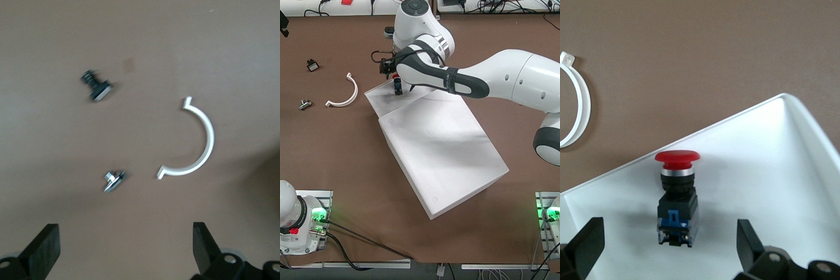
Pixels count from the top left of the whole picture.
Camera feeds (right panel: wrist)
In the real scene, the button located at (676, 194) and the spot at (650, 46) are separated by 270mm, point to point.
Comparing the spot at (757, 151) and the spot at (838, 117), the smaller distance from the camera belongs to the spot at (757, 151).
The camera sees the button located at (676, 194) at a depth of 204mm.
